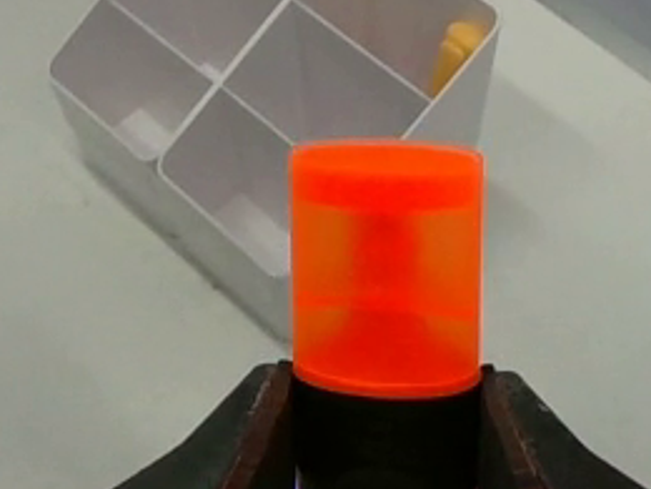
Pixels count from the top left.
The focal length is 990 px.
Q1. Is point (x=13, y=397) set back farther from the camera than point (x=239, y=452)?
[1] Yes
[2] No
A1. 1

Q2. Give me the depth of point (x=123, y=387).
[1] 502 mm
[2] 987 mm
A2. 1

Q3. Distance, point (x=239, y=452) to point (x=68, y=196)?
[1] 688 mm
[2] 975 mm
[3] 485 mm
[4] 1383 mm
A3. 3

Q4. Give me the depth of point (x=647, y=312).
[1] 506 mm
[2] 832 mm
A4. 1

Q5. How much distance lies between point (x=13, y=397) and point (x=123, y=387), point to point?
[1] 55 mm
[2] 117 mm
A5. 1

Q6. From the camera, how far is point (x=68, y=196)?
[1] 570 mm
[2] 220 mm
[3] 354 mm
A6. 1

